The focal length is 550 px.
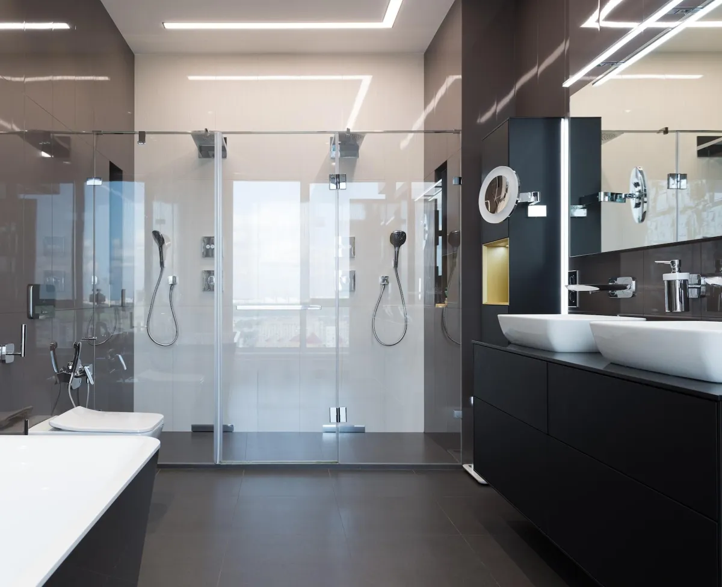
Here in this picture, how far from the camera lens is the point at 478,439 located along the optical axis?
282cm

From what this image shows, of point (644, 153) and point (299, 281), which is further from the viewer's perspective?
point (299, 281)

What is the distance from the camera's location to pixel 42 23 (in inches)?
114

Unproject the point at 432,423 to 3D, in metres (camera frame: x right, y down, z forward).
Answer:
(0.48, 0.88, 3.75)

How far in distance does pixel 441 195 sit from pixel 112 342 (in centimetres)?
235

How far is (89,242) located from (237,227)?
90 cm

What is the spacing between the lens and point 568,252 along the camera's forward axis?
305cm

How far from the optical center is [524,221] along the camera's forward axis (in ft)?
10.1

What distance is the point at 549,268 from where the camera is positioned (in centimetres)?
307

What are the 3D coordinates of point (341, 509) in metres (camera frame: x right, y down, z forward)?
(-0.10, 1.13, 2.90)

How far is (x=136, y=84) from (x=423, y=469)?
3.68 meters

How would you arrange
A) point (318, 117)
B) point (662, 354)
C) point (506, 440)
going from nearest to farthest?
1. point (662, 354)
2. point (506, 440)
3. point (318, 117)

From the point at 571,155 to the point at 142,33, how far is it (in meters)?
3.22

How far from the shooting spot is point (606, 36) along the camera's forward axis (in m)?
2.69

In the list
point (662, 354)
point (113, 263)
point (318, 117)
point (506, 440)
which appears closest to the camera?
point (662, 354)

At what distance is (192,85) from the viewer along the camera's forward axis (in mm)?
4457

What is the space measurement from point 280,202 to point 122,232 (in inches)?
40.4

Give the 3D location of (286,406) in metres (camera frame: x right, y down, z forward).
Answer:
(-0.49, 0.75, 3.64)

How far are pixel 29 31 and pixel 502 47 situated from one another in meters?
2.77

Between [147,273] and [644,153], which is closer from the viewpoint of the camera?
[644,153]

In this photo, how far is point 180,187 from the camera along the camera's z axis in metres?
3.58

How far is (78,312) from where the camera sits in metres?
3.29

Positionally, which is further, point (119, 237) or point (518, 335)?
point (119, 237)
